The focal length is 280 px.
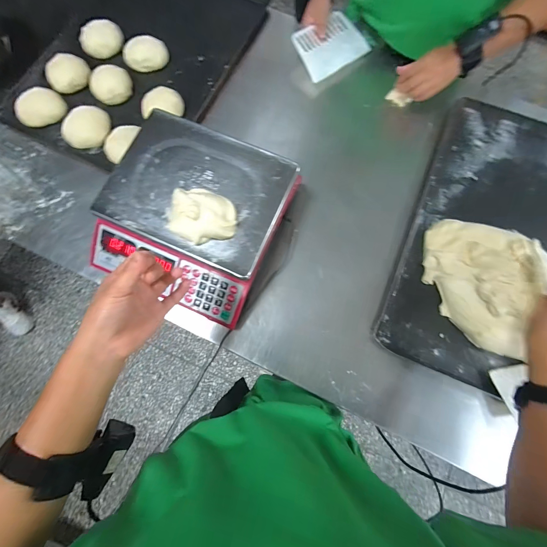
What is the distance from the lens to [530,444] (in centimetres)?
29.6

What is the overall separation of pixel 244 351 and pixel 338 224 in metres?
0.316

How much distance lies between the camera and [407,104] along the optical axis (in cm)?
63.4

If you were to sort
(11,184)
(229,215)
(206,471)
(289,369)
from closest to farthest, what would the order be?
(206,471), (229,215), (289,369), (11,184)

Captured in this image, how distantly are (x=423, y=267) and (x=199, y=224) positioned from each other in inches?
16.59

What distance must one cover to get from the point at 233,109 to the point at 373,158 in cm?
33.6

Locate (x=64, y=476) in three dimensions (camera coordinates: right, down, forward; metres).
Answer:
(-0.192, 0.187, 0.253)

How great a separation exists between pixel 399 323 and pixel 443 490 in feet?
3.674

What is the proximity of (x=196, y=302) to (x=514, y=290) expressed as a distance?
0.535 metres

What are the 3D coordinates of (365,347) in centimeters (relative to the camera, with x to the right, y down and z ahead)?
(17.0, 13.7, 51.1)

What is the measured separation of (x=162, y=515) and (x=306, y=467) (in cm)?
13.1

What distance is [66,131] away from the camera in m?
0.598

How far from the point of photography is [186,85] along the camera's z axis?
65.1 cm

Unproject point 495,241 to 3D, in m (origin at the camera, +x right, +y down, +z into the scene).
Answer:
(0.403, -0.058, 0.500)

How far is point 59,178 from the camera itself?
592 mm

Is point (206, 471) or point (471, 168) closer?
point (206, 471)

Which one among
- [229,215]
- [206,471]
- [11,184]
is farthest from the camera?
[11,184]

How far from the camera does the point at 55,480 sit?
0.246 metres

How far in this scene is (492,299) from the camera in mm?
462

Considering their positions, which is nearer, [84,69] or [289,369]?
[289,369]

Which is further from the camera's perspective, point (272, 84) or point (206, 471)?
point (272, 84)

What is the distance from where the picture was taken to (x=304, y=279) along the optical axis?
54.3cm

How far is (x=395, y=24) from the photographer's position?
0.585 meters
